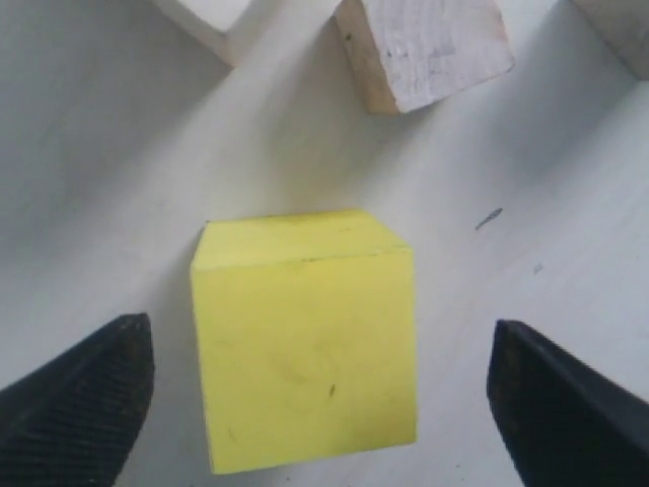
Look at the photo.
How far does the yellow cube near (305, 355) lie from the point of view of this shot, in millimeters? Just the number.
132
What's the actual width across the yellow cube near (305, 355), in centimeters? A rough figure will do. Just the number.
6
